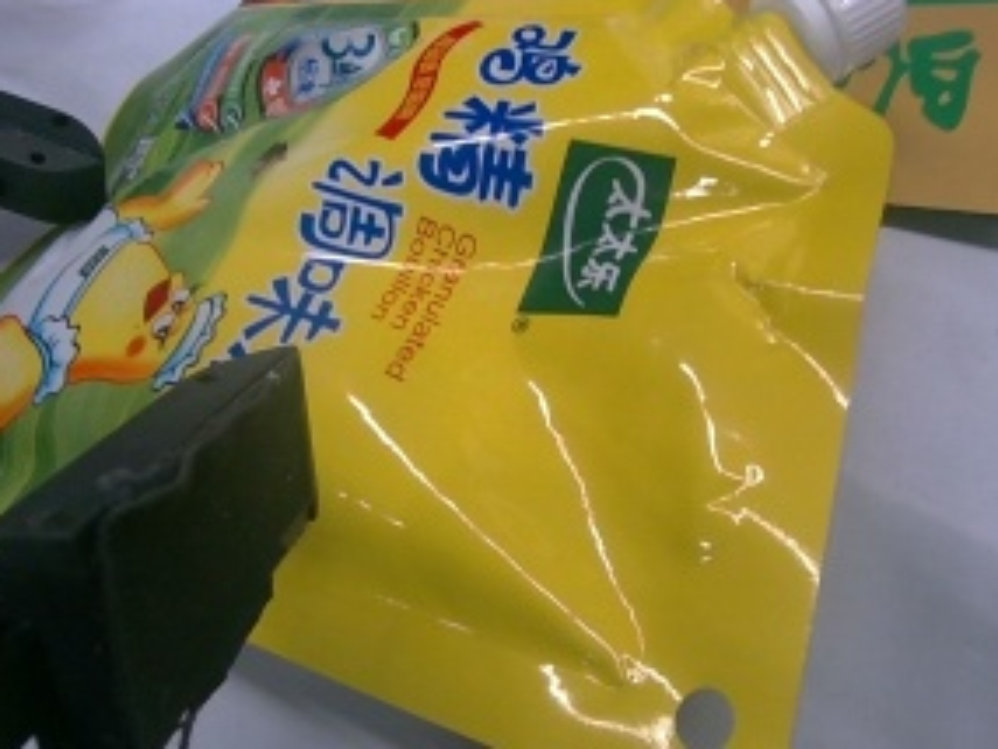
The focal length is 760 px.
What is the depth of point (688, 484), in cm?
11.6
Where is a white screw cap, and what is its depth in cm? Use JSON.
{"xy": [838, 1], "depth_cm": 14.9}
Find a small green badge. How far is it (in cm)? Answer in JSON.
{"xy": [600, 225], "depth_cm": 13.3}
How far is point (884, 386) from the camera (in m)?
0.135
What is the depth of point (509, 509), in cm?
11.5
